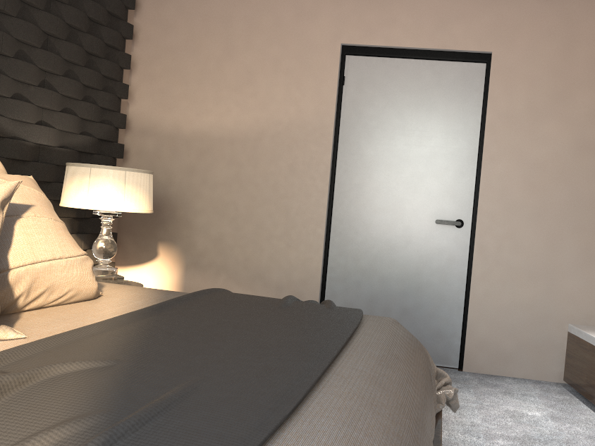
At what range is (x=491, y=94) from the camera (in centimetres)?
390

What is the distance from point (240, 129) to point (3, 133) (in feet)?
4.94

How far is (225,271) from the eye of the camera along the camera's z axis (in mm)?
4358

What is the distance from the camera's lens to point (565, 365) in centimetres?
379

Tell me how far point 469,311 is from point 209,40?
8.33ft

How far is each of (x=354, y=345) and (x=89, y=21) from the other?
296cm

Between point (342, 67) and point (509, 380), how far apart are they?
2.32 metres

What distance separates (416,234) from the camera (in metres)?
4.08

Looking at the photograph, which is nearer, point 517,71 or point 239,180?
point 517,71

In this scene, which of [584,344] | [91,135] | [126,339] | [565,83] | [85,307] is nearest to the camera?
[126,339]

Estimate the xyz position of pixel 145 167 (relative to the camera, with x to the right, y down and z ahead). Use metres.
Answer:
(-1.05, -0.39, 4.50)

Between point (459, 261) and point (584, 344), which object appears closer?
point (584, 344)

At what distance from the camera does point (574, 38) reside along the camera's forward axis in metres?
3.77

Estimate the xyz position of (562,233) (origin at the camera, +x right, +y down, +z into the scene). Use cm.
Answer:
(169, 7, 379)

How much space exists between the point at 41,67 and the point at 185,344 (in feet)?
8.20

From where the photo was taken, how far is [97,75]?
398cm

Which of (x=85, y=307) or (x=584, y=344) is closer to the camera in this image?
(x=85, y=307)

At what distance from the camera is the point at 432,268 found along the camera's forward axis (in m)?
4.05

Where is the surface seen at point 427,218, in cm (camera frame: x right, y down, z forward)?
(86, -3, 406)

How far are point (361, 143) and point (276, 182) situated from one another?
2.07 ft

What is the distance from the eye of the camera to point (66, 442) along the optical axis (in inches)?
39.4

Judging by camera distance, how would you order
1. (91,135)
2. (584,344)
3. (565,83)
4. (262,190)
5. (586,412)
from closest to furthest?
1. (586,412)
2. (584,344)
3. (565,83)
4. (91,135)
5. (262,190)

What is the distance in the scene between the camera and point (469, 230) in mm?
3995
